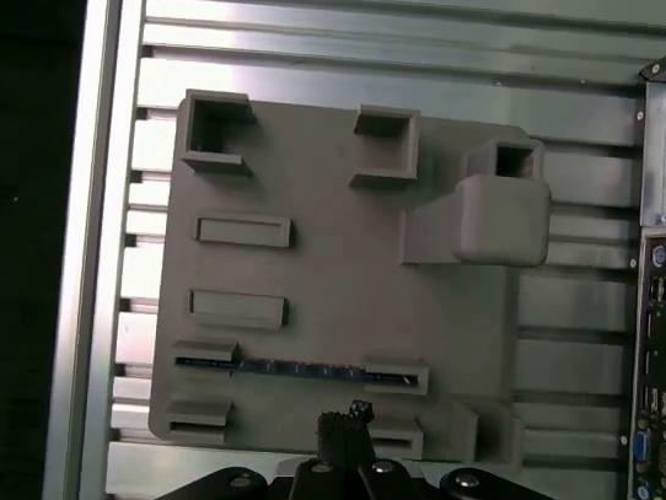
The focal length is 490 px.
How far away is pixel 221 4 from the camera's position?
30.2cm

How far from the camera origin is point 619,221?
0.32 m

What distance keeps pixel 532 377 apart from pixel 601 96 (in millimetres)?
185

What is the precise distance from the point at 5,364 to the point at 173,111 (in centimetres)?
105.9

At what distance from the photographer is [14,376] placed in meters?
1.07

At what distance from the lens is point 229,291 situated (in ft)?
0.95

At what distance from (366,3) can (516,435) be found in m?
0.27

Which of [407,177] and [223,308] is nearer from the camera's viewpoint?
[407,177]

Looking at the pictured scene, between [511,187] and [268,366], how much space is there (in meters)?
0.17

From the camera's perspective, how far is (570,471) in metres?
0.31

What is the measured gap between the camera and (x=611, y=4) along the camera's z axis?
0.32m

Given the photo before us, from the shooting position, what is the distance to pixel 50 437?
289mm

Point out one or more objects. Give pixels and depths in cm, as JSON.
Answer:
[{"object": "ram", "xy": [302, 366], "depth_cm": 28.1}, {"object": "slatted table", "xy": [412, 52], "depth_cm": 30.8}, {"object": "grey tray", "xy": [338, 250], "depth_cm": 29.5}]

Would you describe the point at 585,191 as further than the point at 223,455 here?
Yes

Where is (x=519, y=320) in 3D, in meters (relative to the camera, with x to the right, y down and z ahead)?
(0.116, 0.044, 0.310)

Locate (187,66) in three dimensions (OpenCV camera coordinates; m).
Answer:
(-0.091, -0.115, 0.299)

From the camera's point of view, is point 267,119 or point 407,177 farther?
point 267,119

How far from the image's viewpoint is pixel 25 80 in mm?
1077
